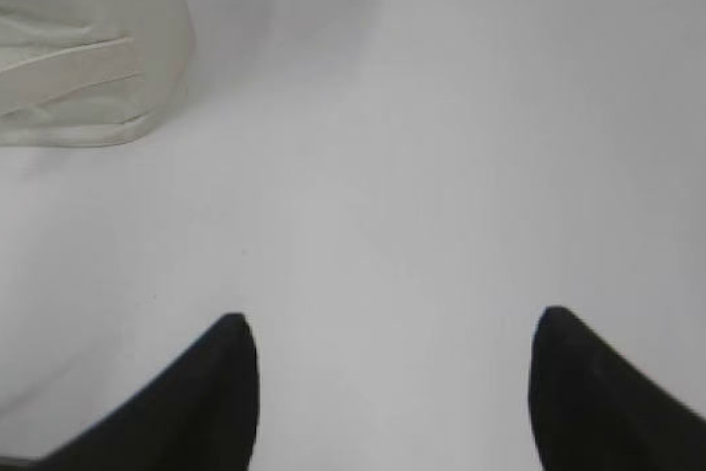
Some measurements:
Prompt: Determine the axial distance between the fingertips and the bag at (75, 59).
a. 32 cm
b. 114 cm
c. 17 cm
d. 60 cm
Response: a. 32 cm

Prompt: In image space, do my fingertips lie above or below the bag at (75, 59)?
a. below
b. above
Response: a. below

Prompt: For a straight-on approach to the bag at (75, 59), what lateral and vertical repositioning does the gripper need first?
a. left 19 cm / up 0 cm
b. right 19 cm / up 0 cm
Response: a. left 19 cm / up 0 cm

